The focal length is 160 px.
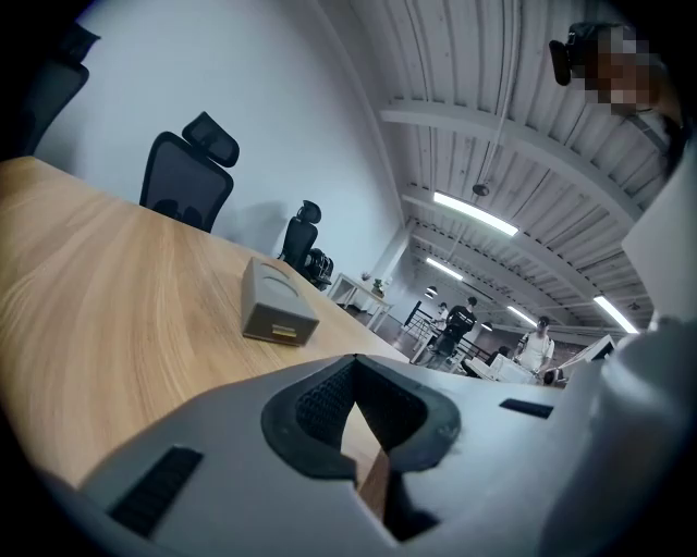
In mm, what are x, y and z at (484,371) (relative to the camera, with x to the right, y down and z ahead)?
(1302, 936, 1207)

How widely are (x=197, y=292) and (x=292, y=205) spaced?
1.596m

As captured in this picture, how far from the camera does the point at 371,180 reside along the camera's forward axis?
234.7 cm

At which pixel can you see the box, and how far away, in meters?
(274,299), 0.256 meters

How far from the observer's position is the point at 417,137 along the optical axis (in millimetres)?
1870

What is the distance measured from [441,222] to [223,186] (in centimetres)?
414.0

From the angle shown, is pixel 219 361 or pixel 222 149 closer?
pixel 219 361

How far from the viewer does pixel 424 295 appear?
4.504 meters

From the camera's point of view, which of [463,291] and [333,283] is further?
[463,291]

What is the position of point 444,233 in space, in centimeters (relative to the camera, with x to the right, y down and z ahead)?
(246.1, -111.2, 388.0)

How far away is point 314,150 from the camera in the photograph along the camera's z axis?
1421 mm

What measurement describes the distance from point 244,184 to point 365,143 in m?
1.640

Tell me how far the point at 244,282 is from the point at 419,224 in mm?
4706

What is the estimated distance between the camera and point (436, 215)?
3461mm

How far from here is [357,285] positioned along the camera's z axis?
8.961 ft

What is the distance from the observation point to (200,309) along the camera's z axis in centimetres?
20.5

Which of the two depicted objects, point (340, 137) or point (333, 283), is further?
point (333, 283)

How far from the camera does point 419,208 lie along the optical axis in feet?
11.802
